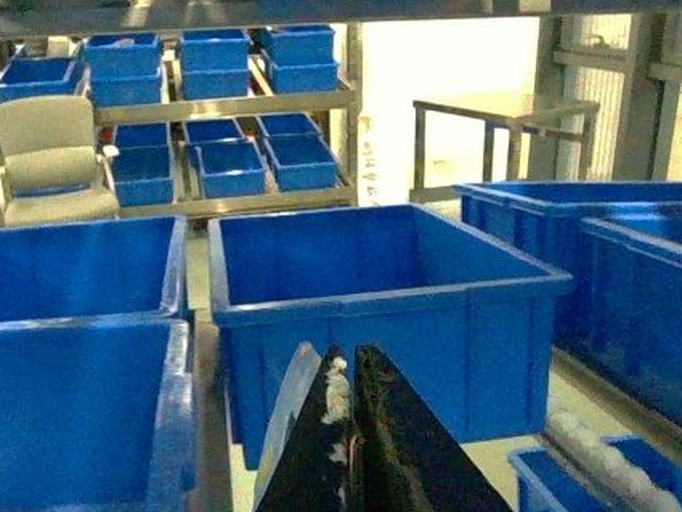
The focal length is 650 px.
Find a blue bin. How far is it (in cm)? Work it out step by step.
Location: (482, 361)
Edges: (221, 345), (552, 304)
Size in the image = √((552 - 221)² + (345 - 304)²) = 334 px
Physical size ≈ 33.2 cm
Distance from the camera = focal length · physical size / size in the image = 650 · 33.2 / 334 = 64.6 cm
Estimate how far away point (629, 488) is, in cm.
57.7
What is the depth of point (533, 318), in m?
0.646
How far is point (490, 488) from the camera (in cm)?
6.8
